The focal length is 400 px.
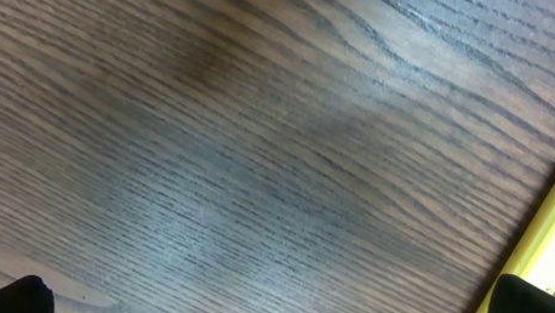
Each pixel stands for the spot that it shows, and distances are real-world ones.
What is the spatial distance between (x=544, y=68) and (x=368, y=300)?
110 millimetres

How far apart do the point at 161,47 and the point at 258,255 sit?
0.298 ft

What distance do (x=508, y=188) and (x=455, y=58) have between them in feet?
0.177

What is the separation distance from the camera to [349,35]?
134mm

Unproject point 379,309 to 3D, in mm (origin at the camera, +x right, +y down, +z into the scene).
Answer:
(44, 67, 172)

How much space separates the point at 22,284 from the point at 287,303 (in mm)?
115

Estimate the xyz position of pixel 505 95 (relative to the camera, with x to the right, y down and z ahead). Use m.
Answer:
(0.078, -0.021, 0.138)

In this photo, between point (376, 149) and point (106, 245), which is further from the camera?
point (106, 245)

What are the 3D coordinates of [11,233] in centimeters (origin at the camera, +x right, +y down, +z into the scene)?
(-11.9, 3.4, 16.9)

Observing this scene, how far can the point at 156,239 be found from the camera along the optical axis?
0.543 ft

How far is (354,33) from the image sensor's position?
0.438 feet

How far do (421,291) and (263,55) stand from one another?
117mm

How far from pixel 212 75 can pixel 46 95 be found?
0.215ft

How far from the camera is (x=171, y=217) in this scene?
0.530 feet

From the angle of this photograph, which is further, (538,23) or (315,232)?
(315,232)

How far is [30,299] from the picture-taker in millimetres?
82

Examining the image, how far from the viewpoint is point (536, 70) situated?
13.5 cm

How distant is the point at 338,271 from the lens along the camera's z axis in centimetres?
16.6

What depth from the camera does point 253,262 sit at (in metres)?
0.167

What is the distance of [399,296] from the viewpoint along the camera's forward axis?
0.553 ft

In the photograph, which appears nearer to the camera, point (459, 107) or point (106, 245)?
point (459, 107)
